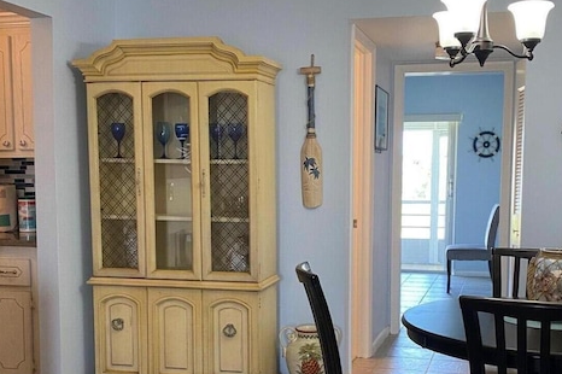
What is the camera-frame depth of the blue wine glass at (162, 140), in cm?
424.2
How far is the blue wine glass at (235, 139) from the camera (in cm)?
419.1
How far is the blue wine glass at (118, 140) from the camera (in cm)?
423.8
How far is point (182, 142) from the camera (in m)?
4.22
